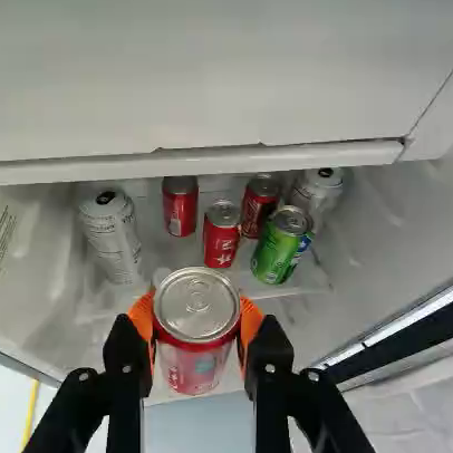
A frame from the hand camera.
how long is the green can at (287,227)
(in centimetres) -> It's about 12.2 cm long.
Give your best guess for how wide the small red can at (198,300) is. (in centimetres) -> About 4.2 cm across.
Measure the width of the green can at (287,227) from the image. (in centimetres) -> Just about 5.1 cm.
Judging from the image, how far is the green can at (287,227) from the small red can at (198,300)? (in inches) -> Just about 9.5 in.
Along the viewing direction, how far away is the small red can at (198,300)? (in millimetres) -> The small red can at (198,300) sits about 140 mm away.
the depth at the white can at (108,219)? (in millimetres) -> The white can at (108,219) sits about 298 mm away.
